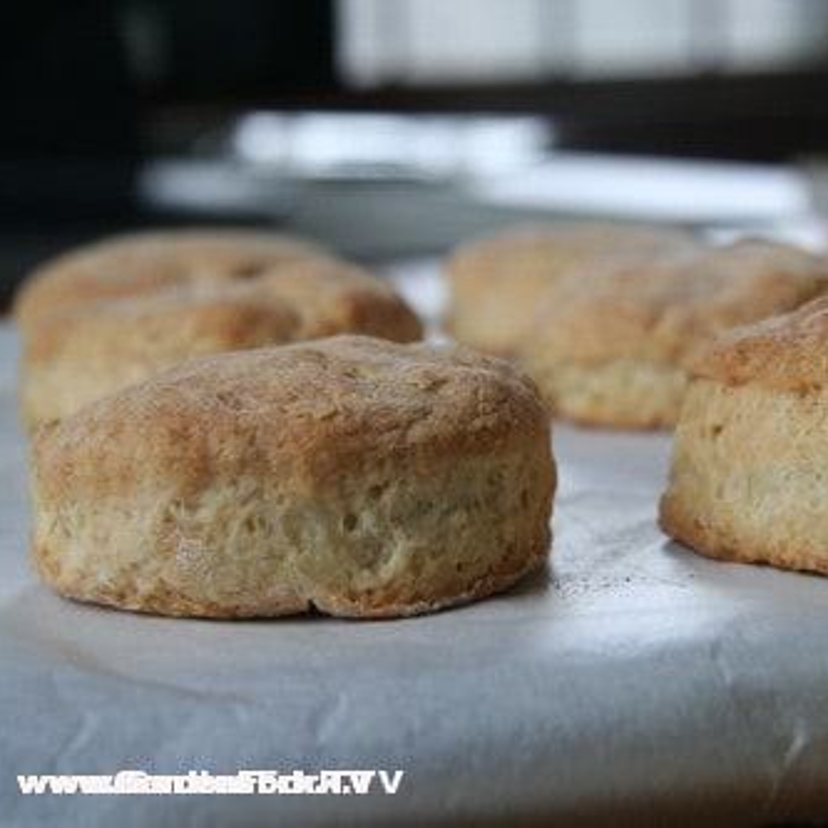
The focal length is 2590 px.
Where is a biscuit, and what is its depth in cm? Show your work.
Location: (299, 486)
Endpoints: (36, 506), (553, 461)
Size in the image = √((553 − 36)² + (506 − 461)²) = 519 px
Real size ≈ 6.6 cm
Distance = focal length × real size / size in the image = 2590 × 6.6 / 519 = 32.9 cm
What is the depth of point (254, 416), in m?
0.33
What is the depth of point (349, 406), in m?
0.33
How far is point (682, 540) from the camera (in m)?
0.36
